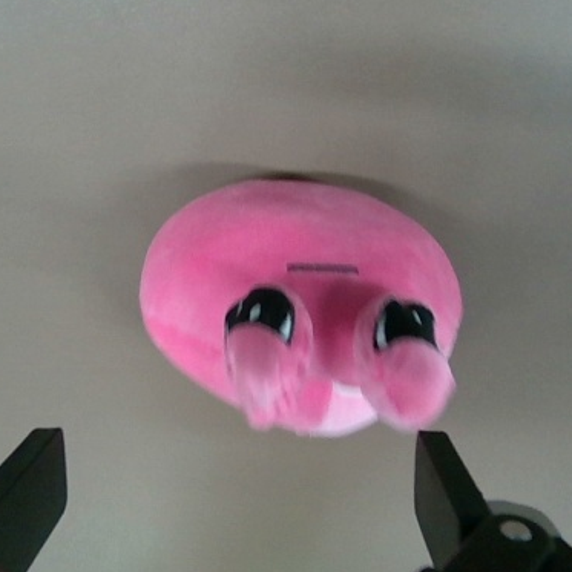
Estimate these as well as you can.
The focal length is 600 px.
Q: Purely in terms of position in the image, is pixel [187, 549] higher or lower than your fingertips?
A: Pixel [187, 549] is lower in the image.
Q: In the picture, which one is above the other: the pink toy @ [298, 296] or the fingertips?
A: In the picture, the pink toy @ [298, 296] is above the fingertips.
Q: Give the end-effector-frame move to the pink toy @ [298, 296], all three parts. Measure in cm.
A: 2.0 cm right, 2.7 cm up and 11.2 cm forward to get there.
